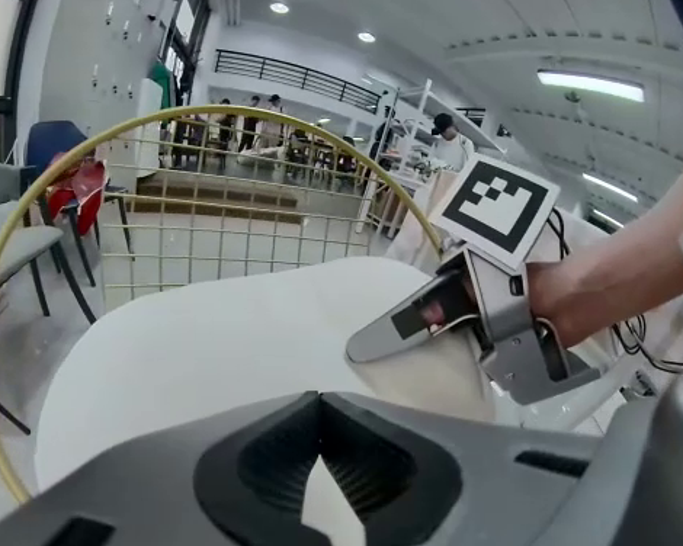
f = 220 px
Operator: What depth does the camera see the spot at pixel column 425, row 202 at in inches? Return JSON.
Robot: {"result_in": 30.6}
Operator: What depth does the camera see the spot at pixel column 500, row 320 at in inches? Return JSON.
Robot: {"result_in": 4.4}
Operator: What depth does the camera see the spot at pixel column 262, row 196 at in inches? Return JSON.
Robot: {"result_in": 91.8}
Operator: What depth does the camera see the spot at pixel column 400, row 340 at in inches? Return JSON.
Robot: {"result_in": 6.3}
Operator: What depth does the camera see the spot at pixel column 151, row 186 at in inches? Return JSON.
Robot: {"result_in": 68.0}
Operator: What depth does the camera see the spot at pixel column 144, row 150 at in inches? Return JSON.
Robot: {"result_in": 61.5}
